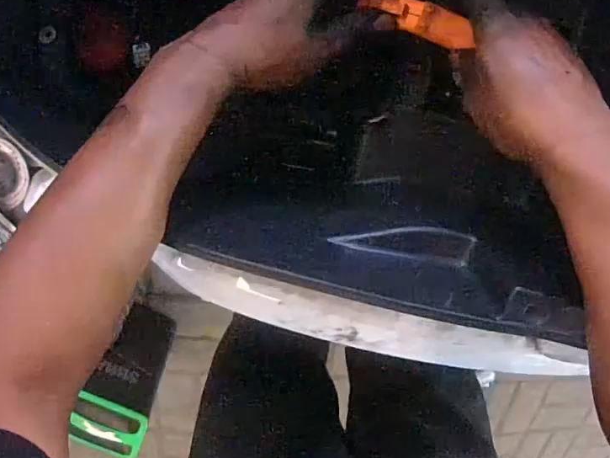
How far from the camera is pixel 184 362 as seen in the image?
1383mm

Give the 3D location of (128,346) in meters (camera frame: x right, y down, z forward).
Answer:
(-0.331, 0.212, 0.907)

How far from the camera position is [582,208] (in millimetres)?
227

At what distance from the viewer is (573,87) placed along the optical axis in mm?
237

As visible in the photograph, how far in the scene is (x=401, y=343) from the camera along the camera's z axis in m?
0.325

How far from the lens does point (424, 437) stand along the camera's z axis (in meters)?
0.530

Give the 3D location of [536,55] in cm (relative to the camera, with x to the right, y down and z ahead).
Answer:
(12.0, -9.5, 24.5)

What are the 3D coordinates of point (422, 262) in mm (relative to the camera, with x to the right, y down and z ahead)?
(73, 20, 318)

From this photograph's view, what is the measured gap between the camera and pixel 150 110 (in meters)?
0.279

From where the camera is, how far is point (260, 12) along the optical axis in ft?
0.968

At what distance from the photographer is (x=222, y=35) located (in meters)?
0.291

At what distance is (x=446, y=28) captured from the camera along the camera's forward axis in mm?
323
